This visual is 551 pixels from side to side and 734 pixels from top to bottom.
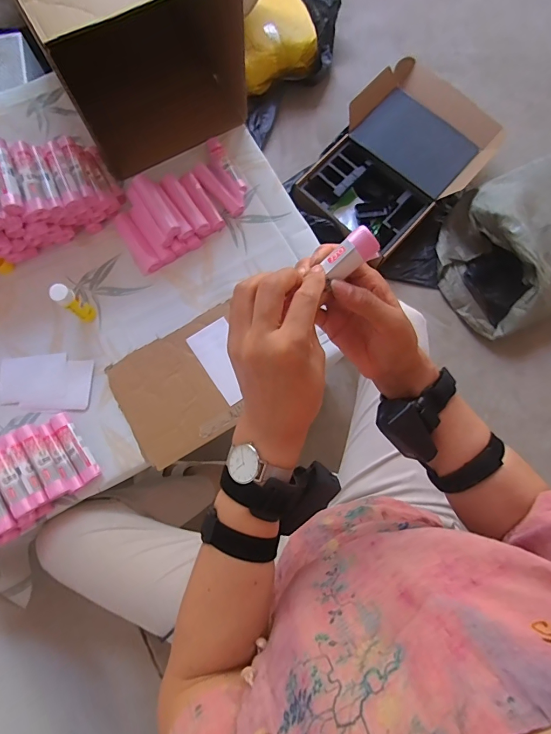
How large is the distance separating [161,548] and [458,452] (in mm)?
451

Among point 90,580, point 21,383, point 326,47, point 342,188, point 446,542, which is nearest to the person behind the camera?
point 446,542

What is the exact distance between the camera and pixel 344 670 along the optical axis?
24.0 centimetres

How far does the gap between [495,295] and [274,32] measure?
1.127 metres

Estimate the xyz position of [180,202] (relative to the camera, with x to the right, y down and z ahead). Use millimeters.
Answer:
(-171, -297, 696)

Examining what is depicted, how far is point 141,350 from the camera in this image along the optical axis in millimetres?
682

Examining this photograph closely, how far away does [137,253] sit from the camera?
0.705m

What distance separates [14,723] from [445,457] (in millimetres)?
734

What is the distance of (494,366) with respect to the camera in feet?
3.921

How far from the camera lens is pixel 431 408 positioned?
36.6 cm

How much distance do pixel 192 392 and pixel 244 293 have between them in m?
0.394

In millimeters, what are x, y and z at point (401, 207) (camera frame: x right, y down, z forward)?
(396, -502, 1212)

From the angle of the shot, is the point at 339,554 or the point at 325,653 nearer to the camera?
the point at 325,653

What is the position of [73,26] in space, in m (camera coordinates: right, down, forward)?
(-0.264, -0.445, 0.503)

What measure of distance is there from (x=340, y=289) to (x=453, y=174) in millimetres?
1208

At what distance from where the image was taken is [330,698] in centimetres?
22.3

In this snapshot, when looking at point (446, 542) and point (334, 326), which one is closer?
point (446, 542)

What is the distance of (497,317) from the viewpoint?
1213 mm

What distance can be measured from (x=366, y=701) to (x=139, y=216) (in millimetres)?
730

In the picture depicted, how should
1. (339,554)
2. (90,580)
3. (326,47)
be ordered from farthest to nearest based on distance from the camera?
(326,47) > (90,580) > (339,554)

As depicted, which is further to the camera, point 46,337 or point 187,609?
point 46,337

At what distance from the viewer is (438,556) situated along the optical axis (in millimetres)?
296

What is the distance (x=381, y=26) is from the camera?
5.620ft
